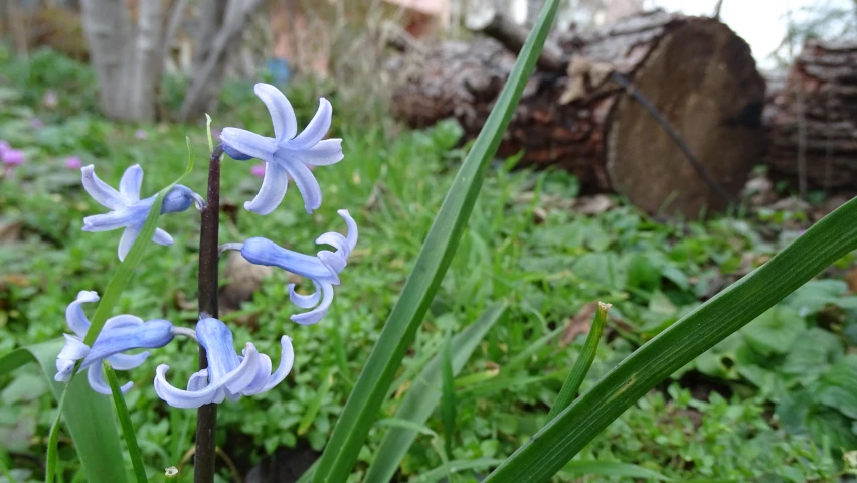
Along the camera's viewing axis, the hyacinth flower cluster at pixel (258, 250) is 20.9cm out.
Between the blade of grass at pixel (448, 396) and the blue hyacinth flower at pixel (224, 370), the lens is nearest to the blue hyacinth flower.
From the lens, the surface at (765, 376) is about 31.8cm away.
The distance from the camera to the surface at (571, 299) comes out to 38.2cm.
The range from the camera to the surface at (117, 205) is 20.8cm.
